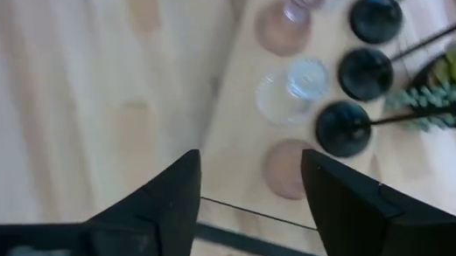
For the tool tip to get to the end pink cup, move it 6 cm right, 12 cm down and 19 cm forward.
